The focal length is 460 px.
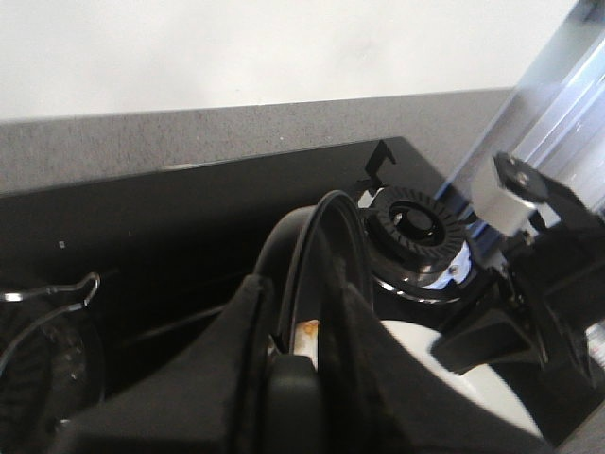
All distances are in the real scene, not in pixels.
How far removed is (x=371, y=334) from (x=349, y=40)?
0.624m

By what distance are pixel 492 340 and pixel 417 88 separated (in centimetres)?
62.2

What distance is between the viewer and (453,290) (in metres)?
0.497

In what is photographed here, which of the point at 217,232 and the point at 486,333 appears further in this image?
the point at 217,232

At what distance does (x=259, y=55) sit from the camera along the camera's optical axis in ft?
1.933

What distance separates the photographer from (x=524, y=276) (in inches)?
11.06

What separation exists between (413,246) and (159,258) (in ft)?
0.844

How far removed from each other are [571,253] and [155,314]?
299mm

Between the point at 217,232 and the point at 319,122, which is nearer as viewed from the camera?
the point at 217,232

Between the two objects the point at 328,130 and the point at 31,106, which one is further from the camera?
the point at 328,130

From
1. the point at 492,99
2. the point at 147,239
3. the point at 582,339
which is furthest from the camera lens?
the point at 492,99

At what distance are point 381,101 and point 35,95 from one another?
52.0 cm

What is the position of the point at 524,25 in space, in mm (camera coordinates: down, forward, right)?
(-335, 867, 409)

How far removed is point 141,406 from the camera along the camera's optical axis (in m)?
0.060

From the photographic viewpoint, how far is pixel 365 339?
8.8 cm

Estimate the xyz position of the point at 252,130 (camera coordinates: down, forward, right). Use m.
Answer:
(-0.100, 0.613, -0.067)

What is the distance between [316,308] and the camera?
0.185m

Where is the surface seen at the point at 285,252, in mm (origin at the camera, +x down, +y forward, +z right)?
(16, 158, -6)

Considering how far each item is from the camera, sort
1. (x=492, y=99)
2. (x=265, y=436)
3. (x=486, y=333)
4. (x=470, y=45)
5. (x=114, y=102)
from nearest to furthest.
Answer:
(x=265, y=436)
(x=486, y=333)
(x=114, y=102)
(x=470, y=45)
(x=492, y=99)

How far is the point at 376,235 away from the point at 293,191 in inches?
4.47

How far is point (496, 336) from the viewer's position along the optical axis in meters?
0.300

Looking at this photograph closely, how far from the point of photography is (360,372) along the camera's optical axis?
0.257ft

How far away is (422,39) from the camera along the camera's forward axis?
0.742 m
